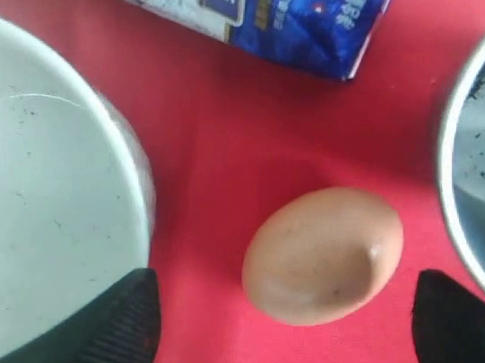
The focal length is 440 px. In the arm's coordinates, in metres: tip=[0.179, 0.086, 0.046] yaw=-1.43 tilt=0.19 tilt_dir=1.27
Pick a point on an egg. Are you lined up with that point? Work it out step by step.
Egg: pixel (323, 254)
Spot straight below the gripper: (300, 269)
Gap right in the image ≈ 0.007 m
Gap up in the image ≈ 0.006 m
Image right, in the arm's axes = (cos(yaw), sin(yaw)) = (cos(-1.43), sin(-1.43)) = (0.140, -0.990)
Image up, in the arm's axes = (-sin(yaw), cos(yaw)) = (0.990, 0.140)
Move = gap right * image right + gap up * image up = 0.007 * (0.140, -0.990) + 0.006 * (0.990, 0.140) = (0.007, -0.006) m
Goal = tip + move = (0.179, 0.086) + (0.007, -0.006) = (0.186, 0.080) m
Length of the move = sqrt(0.007^2 + (-0.006)^2) = 0.009 m
Lined up (within 0.02 m)? 0.009 < 0.02, so yes
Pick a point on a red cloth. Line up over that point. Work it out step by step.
Red cloth: pixel (269, 115)
Spot straight below the gripper: (300, 269)
Gap right in the image ≈ -0.018 m
Gap up in the image ≈ 0.043 m
Image right, in the arm's axes = (cos(yaw), sin(yaw)) = (cos(-1.43), sin(-1.43)) = (0.140, -0.990)
Image up, in the arm's axes = (-sin(yaw), cos(yaw)) = (0.990, 0.140)
Move = gap right * image right + gap up * image up = -0.018 * (0.140, -0.990) + 0.043 * (0.990, 0.140) = (0.040, 0.024) m
Goal = tip + move = (0.179, 0.086) + (0.040, 0.024) = (0.219, 0.110) m
Length of the move = sqrt(0.040^2 + 0.024^2) = 0.047 m
Already lined up (within 0.02 m)? 0.047 >= 0.02, so no
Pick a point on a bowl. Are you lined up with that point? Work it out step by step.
Bowl: pixel (54, 204)
Spot straight below the gripper: (300, 269)
Gap right in the image ≈ -0.106 m
Gap up in the image ≈ 0.003 m
Image right, in the arm's axes = (cos(yaw), sin(yaw)) = (cos(-1.43), sin(-1.43)) = (0.140, -0.990)
Image up, in the arm's axes = (-sin(yaw), cos(yaw)) = (0.990, 0.140)
Move = gap right * image right + gap up * image up = -0.106 * (0.140, -0.990) + 0.003 * (0.990, 0.140) = (-0.012, 0.105) m
Goal = tip + move = (0.179, 0.086) + (-0.012, 0.105) = (0.167, 0.191) m
Length of the move = sqrt((-0.012)^2 + 0.105^2) = 0.106 m
Lined up (within 0.02 m)? 0.106 >= 0.02, so no
